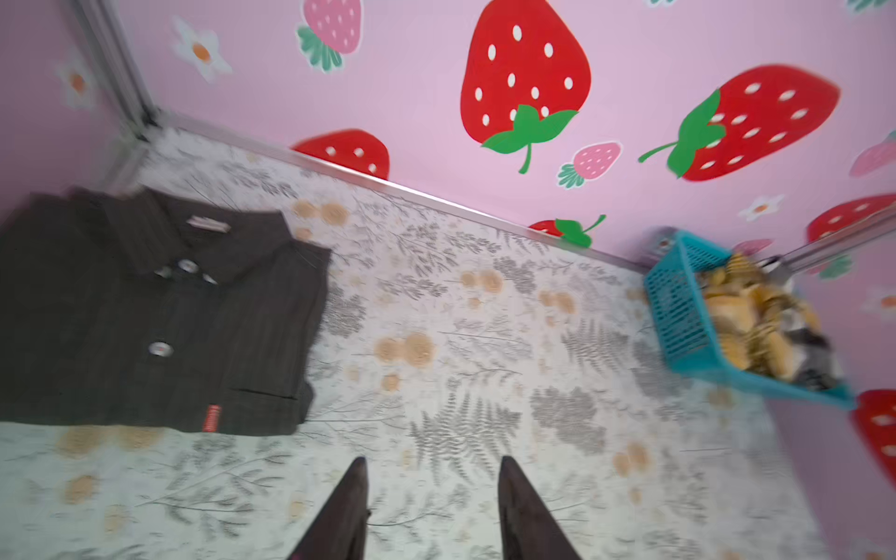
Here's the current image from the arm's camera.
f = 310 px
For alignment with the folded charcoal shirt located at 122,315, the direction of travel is left.
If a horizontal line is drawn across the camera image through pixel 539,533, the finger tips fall above it.
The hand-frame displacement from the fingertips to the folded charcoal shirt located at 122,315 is 295 mm to the left, 63 mm down and 199 mm forward.
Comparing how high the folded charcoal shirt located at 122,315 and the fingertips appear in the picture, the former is higher.
